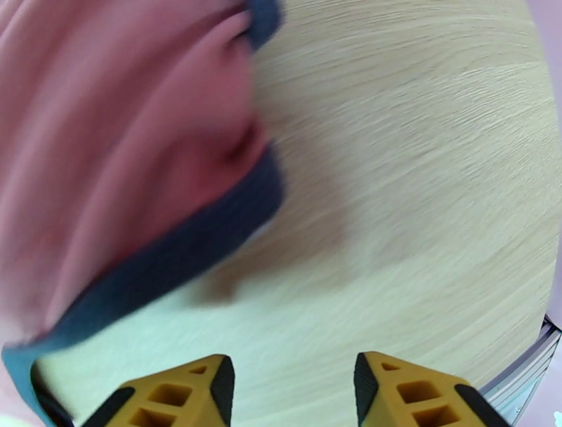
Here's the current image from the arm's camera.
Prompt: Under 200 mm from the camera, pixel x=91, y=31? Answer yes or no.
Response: yes

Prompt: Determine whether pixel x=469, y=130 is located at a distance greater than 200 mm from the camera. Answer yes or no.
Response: no

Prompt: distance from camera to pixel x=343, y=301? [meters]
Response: 0.119 m

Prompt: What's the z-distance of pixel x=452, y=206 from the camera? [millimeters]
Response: 116 mm

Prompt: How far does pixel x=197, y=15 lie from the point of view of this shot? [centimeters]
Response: 7.7 cm

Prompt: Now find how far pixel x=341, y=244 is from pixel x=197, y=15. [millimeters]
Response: 99 mm

